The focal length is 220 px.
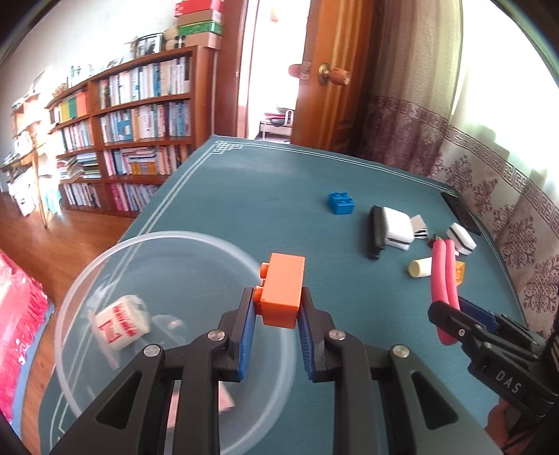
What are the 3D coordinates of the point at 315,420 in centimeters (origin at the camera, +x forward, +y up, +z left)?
(12.5, -14.7, -3.2)

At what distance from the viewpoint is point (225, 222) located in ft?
0.928

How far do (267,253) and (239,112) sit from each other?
1157mm

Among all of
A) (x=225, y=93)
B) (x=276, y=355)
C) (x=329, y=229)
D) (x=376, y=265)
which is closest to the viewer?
(x=276, y=355)

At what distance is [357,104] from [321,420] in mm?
1020

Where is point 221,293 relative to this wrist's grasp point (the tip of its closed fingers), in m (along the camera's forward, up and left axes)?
(0.072, -0.018, 0.053)

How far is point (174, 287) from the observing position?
198 mm

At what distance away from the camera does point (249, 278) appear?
0.620 feet

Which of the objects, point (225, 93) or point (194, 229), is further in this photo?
point (225, 93)

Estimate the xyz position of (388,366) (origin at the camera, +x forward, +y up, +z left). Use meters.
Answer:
(0.061, -0.047, -0.042)

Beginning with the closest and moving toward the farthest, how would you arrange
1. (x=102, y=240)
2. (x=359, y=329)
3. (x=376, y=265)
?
1. (x=359, y=329)
2. (x=376, y=265)
3. (x=102, y=240)

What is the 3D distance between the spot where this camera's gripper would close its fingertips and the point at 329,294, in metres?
0.108

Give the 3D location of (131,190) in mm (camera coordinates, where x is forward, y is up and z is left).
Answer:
(1213, 337, 996)

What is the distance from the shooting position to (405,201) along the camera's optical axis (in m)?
0.391

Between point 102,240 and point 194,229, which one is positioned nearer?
point 194,229

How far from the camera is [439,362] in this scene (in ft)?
0.520

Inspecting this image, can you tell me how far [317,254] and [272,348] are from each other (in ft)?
0.452

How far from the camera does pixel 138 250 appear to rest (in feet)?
0.647

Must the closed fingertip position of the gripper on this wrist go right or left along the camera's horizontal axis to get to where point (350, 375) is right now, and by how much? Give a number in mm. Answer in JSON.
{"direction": "right", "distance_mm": 24}

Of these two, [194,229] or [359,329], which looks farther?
[194,229]

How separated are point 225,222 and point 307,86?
432 millimetres

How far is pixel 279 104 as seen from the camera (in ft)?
7.896

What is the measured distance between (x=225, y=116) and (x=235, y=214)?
104.2 cm

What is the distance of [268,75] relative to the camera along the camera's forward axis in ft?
7.214

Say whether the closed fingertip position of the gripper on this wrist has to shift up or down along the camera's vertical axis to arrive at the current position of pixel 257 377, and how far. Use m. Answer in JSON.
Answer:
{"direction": "down", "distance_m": 0.072}

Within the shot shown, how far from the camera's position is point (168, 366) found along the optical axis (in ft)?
0.201

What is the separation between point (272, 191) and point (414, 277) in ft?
0.840
